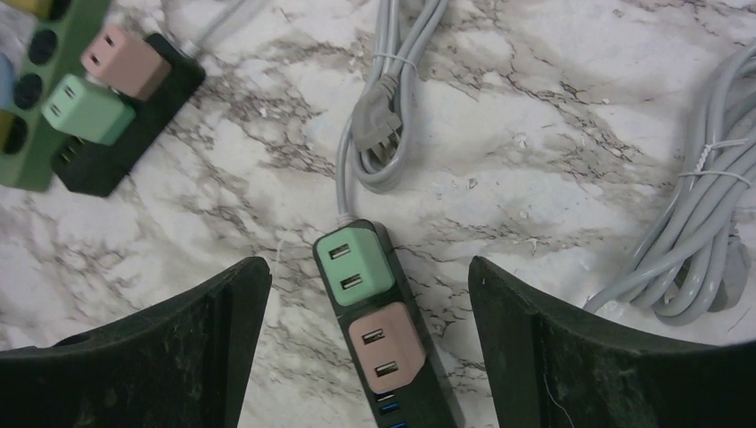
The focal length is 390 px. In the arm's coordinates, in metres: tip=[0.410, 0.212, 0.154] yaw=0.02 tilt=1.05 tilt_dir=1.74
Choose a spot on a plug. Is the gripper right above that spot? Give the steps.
Plug: pixel (85, 111)
Spot straight below the gripper: (422, 271)
Gap right in the image ~ -0.246 m
Gap up in the image ~ 0.122 m
Image right, in the arm's axes = (cos(yaw), sin(yaw)) = (cos(0.02), sin(0.02)) = (1.000, 0.020)
Image up, in the arm's axes = (-sin(yaw), cos(yaw)) = (-0.020, 1.000)
Move = gap right * image right + gap up * image up = -0.246 * (1.000, 0.020) + 0.122 * (-0.020, 1.000) = (-0.248, 0.117) m
Goal = tip + move = (0.410, 0.212) + (-0.248, 0.117) = (0.162, 0.329) m
Length of the move = sqrt((-0.248)**2 + 0.117**2) = 0.274 m
Lined up (within 0.02 m)? 0.274 >= 0.02, so no
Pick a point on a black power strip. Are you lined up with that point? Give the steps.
Black power strip: pixel (93, 165)
Spot straight below the gripper: (422, 271)
Gap right in the image ~ -0.281 m
Gap up in the image ~ 0.094 m
Image right, in the arm's axes = (cos(yaw), sin(yaw)) = (cos(0.02), sin(0.02)) = (1.000, 0.020)
Image up, in the arm's axes = (-sin(yaw), cos(yaw)) = (-0.020, 1.000)
Move = gap right * image right + gap up * image up = -0.281 * (1.000, 0.020) + 0.094 * (-0.020, 1.000) = (-0.283, 0.088) m
Goal = tip + move = (0.410, 0.212) + (-0.283, 0.088) = (0.127, 0.300) m
Length of the move = sqrt((-0.283)**2 + 0.088**2) = 0.296 m
Lined up (within 0.02 m)? 0.296 >= 0.02, so no
